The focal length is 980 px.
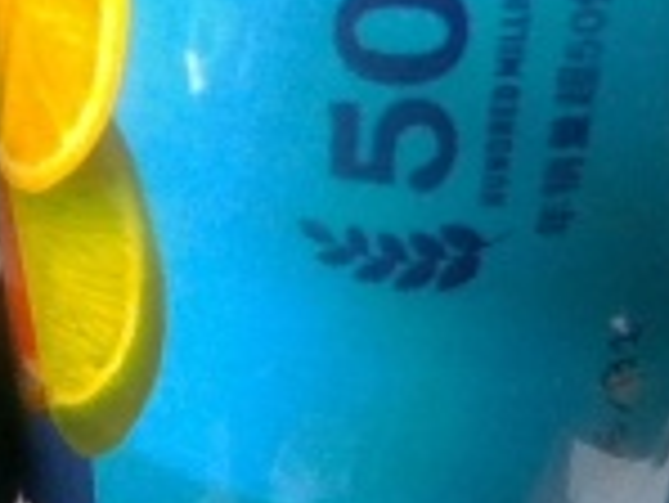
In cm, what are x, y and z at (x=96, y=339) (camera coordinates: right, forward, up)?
(-1.5, 6.2, -0.6)

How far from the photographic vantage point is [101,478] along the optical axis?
6.7 centimetres

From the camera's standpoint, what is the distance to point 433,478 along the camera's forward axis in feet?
0.203

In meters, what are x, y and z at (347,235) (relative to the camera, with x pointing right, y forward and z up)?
(0.001, 0.055, 0.001)

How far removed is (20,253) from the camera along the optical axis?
65mm

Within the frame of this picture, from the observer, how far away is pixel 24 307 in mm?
67

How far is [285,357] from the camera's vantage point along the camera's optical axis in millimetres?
58

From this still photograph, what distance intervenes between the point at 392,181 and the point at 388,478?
0.77 inches

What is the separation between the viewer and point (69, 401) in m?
0.066

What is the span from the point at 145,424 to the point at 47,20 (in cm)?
2.6

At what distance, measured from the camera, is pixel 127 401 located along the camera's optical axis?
6.3cm

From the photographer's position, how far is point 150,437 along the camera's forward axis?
0.206 ft

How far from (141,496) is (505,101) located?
1.39 inches

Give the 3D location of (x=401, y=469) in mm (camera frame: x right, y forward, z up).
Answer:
(4, 61, -13)

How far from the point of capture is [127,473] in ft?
0.214
